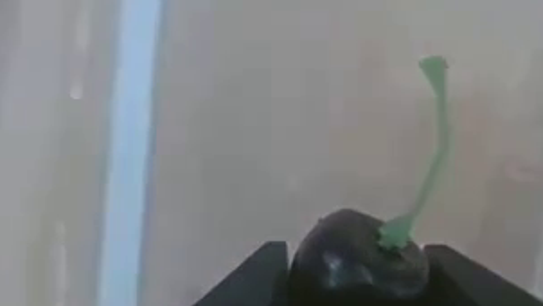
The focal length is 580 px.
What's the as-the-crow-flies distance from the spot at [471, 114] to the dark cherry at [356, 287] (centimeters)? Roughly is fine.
7 cm
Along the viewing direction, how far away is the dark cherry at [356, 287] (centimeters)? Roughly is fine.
9 cm
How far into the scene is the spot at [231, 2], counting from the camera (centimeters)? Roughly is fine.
16 cm
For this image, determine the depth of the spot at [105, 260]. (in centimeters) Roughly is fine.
17 cm
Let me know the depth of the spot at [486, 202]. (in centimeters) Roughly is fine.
14 cm
